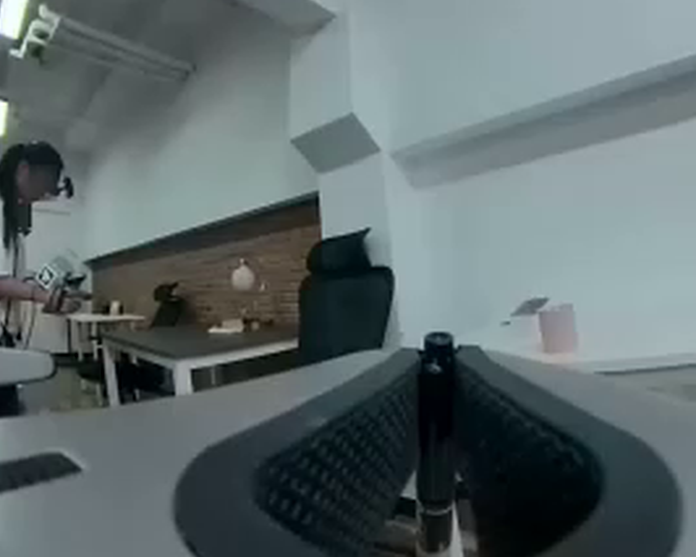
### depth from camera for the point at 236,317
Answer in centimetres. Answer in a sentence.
From the viewpoint of this photo, the point at 236,317 is 276.6 centimetres away.

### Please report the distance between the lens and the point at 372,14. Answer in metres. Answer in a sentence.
The point at 372,14 is at a depth of 1.609 metres.

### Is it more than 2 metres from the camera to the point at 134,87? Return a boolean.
true

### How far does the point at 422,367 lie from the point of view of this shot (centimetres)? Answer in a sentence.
The camera sees the point at 422,367 at a depth of 11.6 centimetres.

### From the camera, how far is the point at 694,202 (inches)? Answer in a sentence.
The point at 694,202 is at a depth of 36.2 inches.

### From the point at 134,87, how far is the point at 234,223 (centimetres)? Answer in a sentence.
Taking depth into account, the point at 134,87 and the point at 234,223 are 266.0 centimetres apart.

